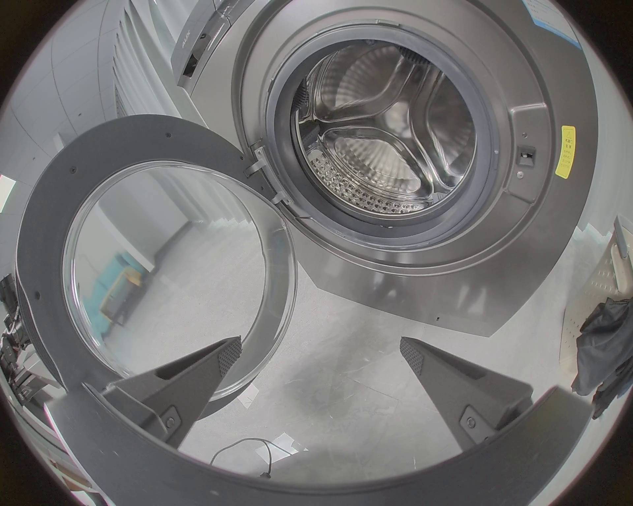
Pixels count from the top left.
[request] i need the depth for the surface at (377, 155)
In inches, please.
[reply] 18
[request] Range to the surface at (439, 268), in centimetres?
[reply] 25
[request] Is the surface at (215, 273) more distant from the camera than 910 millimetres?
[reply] yes
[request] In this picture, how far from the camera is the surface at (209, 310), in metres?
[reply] 0.88
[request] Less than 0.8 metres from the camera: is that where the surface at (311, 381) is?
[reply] yes
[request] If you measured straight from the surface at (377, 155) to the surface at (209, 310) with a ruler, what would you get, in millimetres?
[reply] 1109
